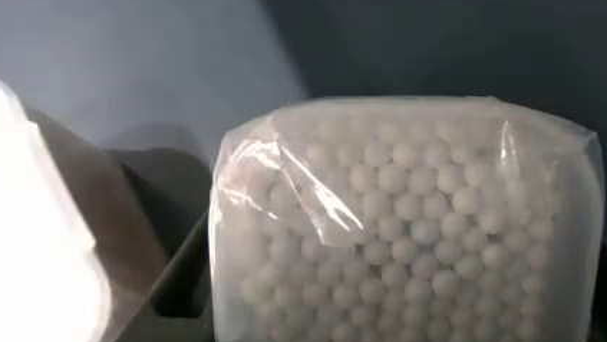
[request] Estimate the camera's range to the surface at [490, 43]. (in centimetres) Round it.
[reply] ~22 centimetres
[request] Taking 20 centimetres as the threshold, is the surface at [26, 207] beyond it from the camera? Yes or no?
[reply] no
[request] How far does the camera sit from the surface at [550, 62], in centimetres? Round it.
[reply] ~21 centimetres
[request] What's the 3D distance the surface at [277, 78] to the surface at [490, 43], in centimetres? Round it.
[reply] ~10 centimetres
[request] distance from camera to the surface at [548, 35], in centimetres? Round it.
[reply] ~22 centimetres
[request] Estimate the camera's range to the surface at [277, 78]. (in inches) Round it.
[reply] ~9 inches
